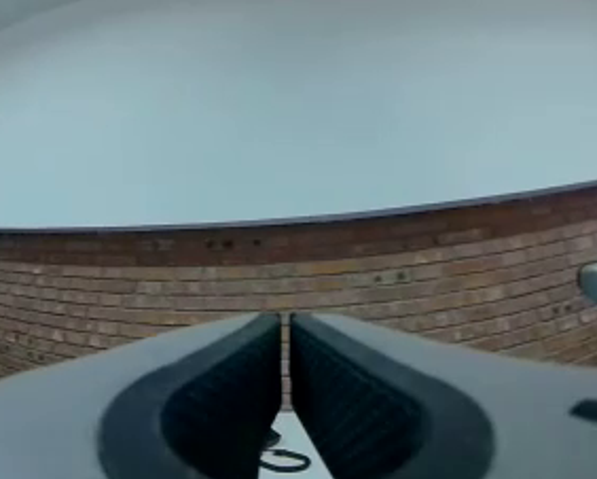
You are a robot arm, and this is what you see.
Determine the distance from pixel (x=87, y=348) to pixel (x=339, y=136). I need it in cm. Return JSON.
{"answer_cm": 136.1}
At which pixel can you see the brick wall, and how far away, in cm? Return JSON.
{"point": [464, 272], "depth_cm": 114.2}
